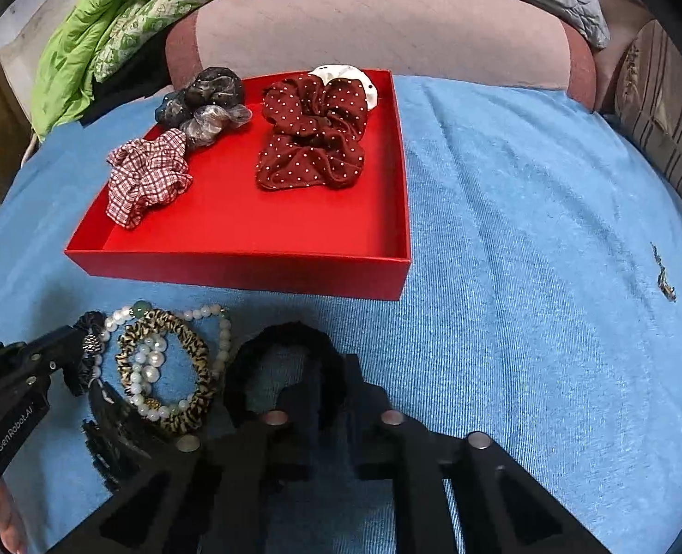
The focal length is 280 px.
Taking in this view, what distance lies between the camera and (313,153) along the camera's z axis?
169 mm

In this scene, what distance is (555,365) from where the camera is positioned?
0.115m

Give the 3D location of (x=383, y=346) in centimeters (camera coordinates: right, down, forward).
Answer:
(2.0, 3.3, 13.0)

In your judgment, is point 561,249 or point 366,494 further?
point 561,249

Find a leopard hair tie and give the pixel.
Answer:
(193,339)

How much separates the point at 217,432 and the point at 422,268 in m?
0.136

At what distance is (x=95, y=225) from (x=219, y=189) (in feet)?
0.372

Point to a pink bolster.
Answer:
(378,30)

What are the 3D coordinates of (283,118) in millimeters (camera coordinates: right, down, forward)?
(-37, -107, 167)

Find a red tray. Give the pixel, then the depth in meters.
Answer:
[239, 265], 0.129 meters

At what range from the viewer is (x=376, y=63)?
1.107 feet

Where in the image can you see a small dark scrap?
(665,284)

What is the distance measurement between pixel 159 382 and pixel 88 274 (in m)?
0.131

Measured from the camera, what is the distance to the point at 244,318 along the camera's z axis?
0.141 meters

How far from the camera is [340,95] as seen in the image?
17.0 cm

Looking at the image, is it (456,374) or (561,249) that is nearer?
(456,374)

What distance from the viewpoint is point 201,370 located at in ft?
0.375

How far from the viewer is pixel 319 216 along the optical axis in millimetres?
171

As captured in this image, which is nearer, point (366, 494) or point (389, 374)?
point (366, 494)

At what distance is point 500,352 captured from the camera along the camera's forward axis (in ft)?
0.405

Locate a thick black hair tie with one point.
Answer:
(263, 344)

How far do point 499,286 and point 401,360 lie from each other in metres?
0.072
